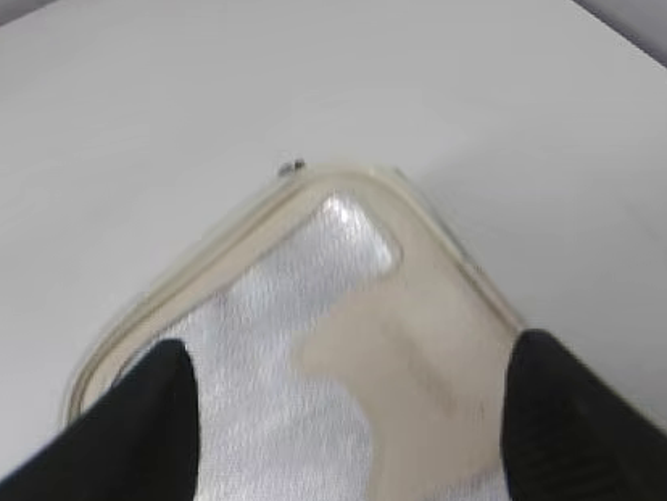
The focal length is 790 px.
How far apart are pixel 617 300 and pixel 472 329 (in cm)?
6.8

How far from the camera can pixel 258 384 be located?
0.386 meters

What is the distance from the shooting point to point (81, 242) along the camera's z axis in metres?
0.491

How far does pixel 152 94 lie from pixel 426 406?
0.323m

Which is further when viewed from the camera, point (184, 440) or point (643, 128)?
point (643, 128)

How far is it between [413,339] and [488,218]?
82 mm

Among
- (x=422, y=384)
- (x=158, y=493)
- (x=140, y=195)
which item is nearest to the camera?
(x=158, y=493)

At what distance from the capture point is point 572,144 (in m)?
0.430

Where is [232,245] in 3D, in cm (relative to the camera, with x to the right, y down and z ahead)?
(-5.7, -0.3, 44.9)

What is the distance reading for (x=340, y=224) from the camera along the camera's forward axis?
440mm

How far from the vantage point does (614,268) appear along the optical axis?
376 mm

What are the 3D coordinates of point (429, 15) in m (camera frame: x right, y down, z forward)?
(0.065, -0.159, 0.532)

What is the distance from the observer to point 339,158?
1.552ft

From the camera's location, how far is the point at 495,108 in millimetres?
462

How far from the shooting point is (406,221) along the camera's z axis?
43.0cm

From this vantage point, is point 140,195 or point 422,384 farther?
point 140,195

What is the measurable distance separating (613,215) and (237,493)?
0.741 ft

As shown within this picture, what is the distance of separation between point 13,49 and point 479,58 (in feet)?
1.271

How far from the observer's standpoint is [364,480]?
342 millimetres

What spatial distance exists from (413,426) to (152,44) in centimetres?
38.3

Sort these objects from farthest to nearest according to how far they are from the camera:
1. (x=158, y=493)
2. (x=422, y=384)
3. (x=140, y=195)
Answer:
(x=140, y=195)
(x=422, y=384)
(x=158, y=493)

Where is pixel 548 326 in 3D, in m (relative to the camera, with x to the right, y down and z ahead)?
(0.101, 0.036, 0.368)
